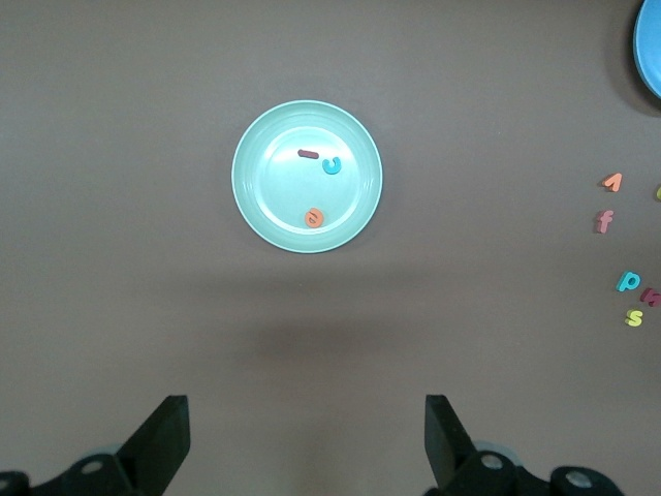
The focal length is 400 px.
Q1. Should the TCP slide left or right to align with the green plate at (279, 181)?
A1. left

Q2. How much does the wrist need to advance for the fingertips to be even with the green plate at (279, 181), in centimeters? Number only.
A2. 39.0

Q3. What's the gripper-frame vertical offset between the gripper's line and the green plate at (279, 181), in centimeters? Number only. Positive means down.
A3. -12.5

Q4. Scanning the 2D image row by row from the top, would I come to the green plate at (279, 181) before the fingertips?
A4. yes

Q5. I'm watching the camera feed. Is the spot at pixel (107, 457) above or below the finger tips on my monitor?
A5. below

